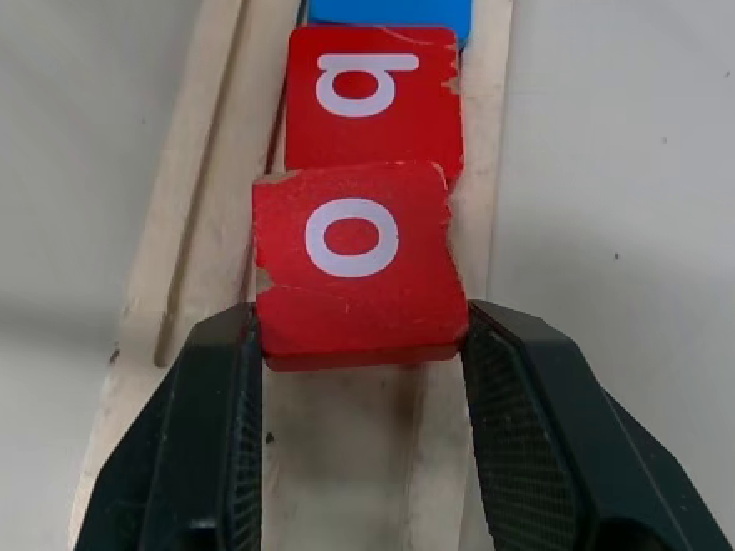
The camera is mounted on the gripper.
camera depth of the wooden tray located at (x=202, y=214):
11.6 centimeters.
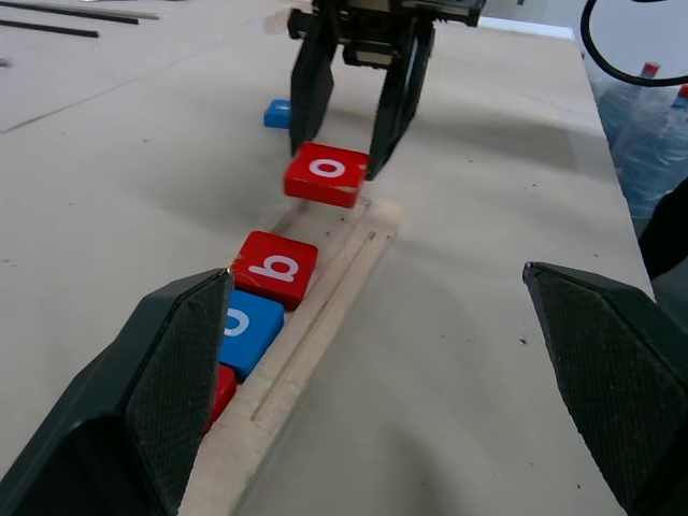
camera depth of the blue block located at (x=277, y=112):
29.0 centimeters.
